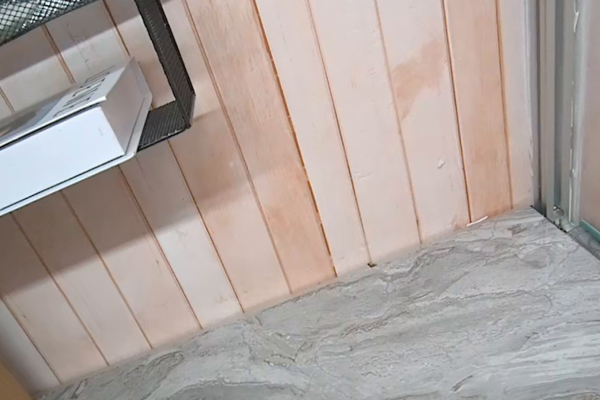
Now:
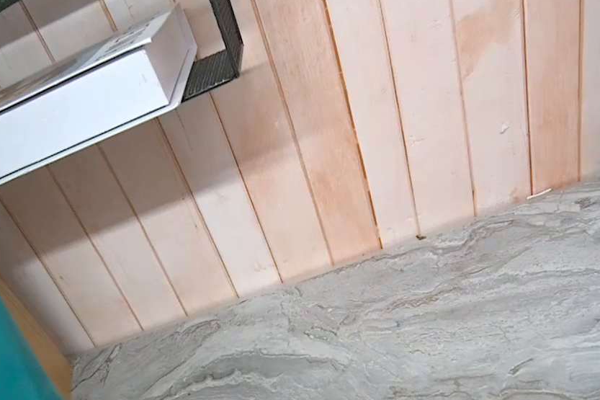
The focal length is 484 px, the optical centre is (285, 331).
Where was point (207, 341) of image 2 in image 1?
[172, 373]
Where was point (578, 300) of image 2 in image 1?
[512, 320]
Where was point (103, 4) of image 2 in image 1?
[61, 58]
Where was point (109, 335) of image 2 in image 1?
[74, 371]
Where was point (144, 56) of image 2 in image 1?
[99, 112]
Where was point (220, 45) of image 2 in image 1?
[171, 97]
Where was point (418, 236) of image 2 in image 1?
[369, 263]
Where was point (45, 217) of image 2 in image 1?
[7, 259]
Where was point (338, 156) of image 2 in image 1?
[290, 192]
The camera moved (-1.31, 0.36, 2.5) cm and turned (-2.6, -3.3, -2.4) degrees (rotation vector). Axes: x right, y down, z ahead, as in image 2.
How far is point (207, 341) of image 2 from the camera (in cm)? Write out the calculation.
Same point in image 1: (172, 373)
Lens distortion: small
Without the rotation = (172, 373) rotated by (2.6, 3.3, 2.4) degrees = (200, 346)
Shift in x = 200 − 207 = -7 px, too small to triangulate
Depth ≈ 59.0 cm
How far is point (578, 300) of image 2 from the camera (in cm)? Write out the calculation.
Same point in image 1: (512, 320)
Lens distortion: small
Without the rotation = (512, 320) rotated by (2.6, 3.3, 2.4) degrees = (548, 308)
Shift in x = 548 − 578 = -30 px
Pixels from centre = 548 − 285 = 263 px
Depth = (focal length × move right − pixels from centre × move ahead) ÷ shift = (484 × (-1.31) − 263 × 2.5) ÷ (-30) = (-634.04 − 657.5) ÷ (-30) = -1291.54 ÷ (-30) = 43.1 cm
